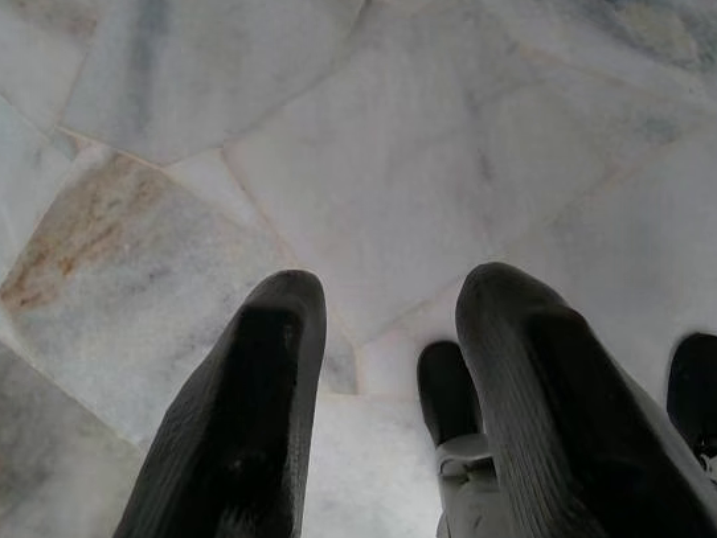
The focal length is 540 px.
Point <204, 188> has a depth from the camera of 71 cm.
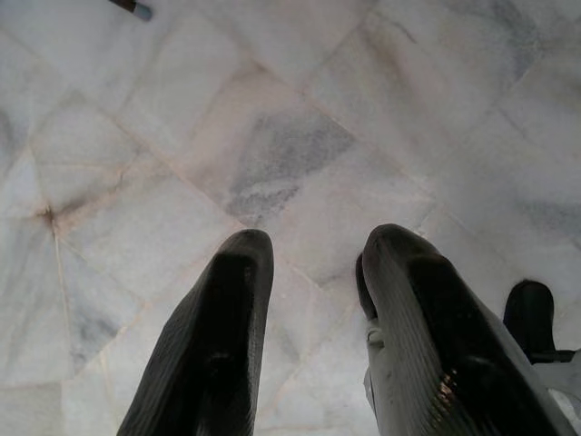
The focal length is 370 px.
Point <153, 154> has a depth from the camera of 70 cm.
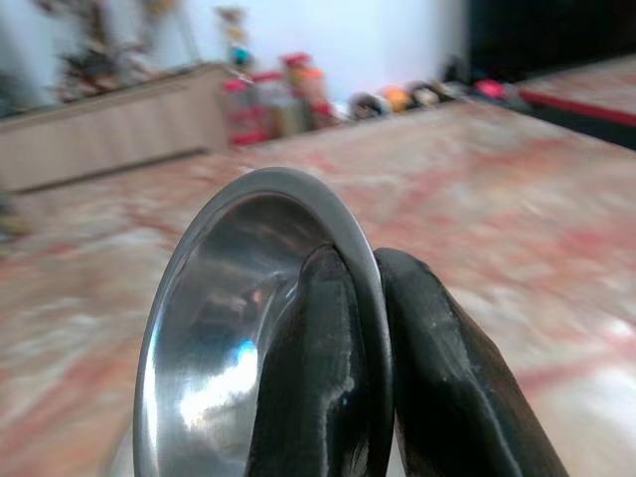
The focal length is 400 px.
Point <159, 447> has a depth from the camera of 14 cm.
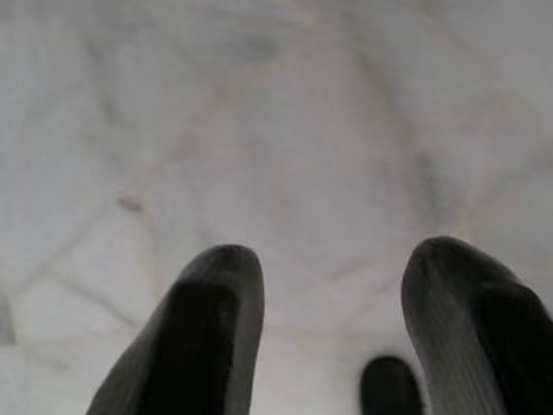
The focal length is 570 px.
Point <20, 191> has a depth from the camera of 78 cm.
